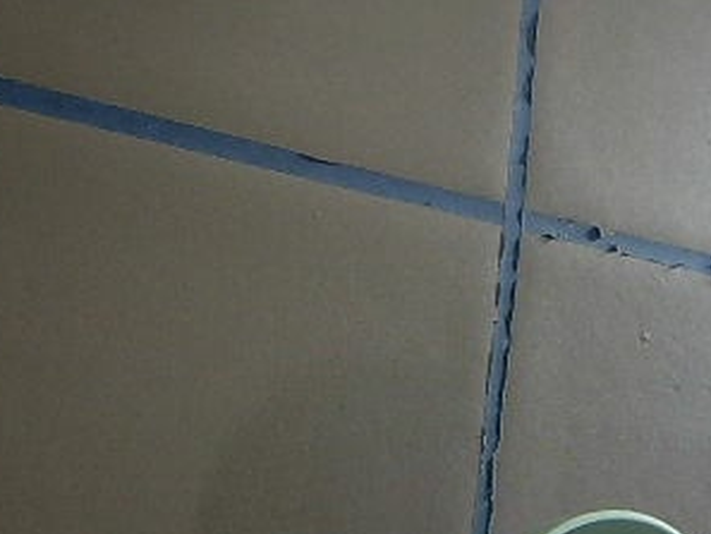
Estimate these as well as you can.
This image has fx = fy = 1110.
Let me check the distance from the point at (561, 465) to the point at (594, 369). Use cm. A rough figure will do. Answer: 5 cm
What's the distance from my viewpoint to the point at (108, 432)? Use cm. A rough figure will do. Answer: 41 cm
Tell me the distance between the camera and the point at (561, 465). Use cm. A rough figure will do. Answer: 49 cm
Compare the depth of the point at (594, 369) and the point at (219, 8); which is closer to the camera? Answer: the point at (219, 8)
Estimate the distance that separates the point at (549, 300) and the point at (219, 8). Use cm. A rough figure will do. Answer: 19 cm
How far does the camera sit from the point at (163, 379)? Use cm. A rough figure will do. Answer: 42 cm
